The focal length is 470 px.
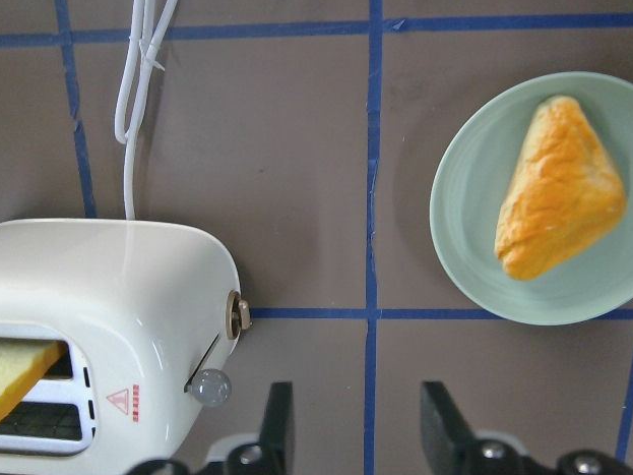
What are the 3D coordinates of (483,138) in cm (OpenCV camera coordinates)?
(12.9, -7.6, 36.1)

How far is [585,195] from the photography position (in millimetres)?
330

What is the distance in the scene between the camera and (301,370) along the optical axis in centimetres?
44.1

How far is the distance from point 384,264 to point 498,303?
0.325 ft

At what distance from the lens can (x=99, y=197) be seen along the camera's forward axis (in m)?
0.410

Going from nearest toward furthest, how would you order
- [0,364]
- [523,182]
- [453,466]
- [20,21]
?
[453,466] → [0,364] → [523,182] → [20,21]

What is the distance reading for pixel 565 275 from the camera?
1.275 ft

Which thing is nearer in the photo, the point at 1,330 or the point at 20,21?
the point at 1,330

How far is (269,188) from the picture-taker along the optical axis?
39.8 cm

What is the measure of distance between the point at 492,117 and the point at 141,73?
27.4 centimetres

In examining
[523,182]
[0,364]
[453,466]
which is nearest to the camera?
[453,466]

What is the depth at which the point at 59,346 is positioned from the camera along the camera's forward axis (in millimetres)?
289

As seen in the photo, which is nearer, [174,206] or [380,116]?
[380,116]

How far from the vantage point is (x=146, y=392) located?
0.269m

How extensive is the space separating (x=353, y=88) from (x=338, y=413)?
0.976ft

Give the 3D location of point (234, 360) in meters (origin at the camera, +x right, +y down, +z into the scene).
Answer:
(-0.077, 0.116, 0.443)

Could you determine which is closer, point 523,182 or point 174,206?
point 523,182

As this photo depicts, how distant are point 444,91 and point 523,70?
0.202 feet

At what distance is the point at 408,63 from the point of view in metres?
0.363

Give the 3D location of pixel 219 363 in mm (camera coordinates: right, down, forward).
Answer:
(-73, 96, 359)

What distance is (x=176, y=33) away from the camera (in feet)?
1.210

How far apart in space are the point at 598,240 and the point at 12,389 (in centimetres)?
42.0

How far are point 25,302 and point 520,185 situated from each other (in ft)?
1.094
